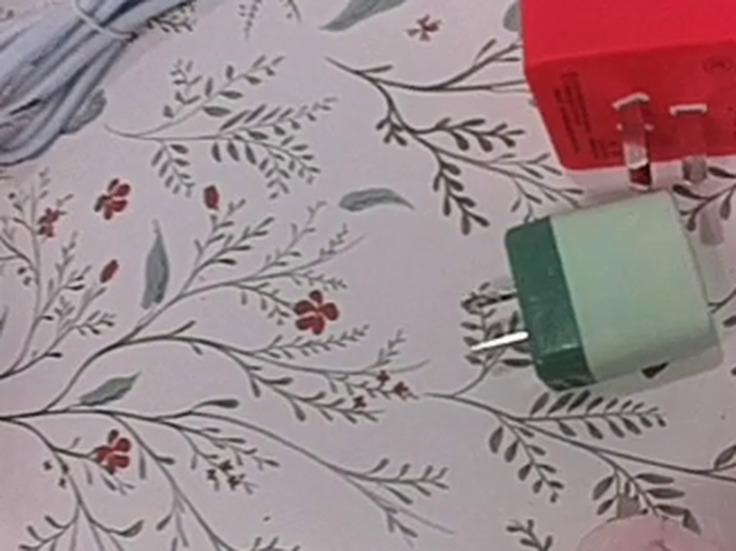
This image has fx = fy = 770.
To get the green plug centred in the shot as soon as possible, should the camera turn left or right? Right
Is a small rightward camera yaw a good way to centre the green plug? Yes
